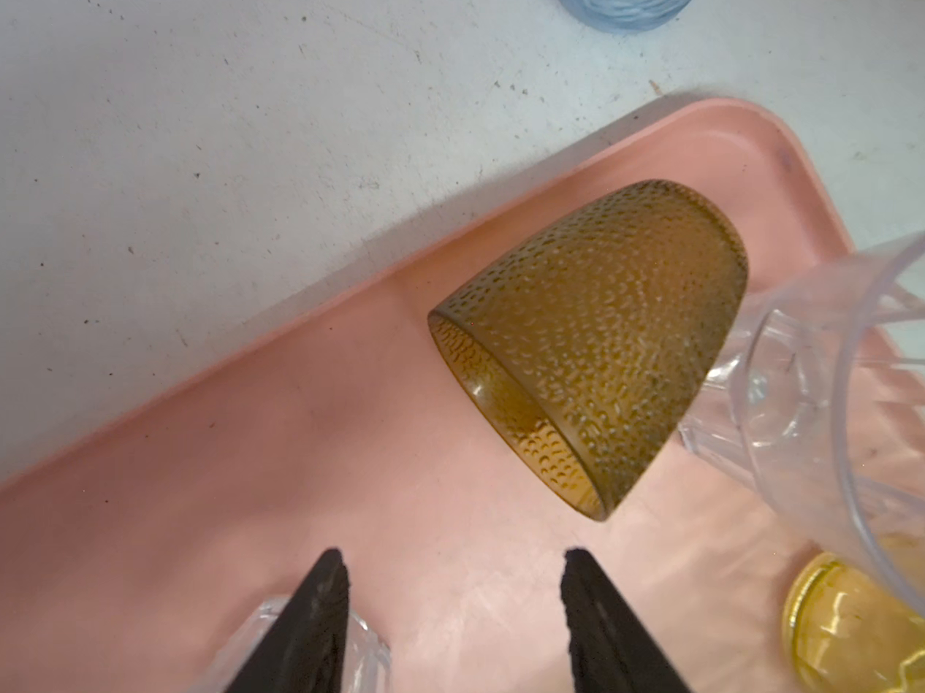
Along the tool axis, the dimpled brown tumbler sits beyond the tool tip by 42 millimetres.
Along the tool axis, the pink tray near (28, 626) sits beyond the tool tip by 48 millimetres.
The end effector points straight at the pink tray after shifting 149 millimetres left and 85 millimetres down.
The side offset from the fingertips to the dimpled brown tumbler works out to 32 millimetres right.
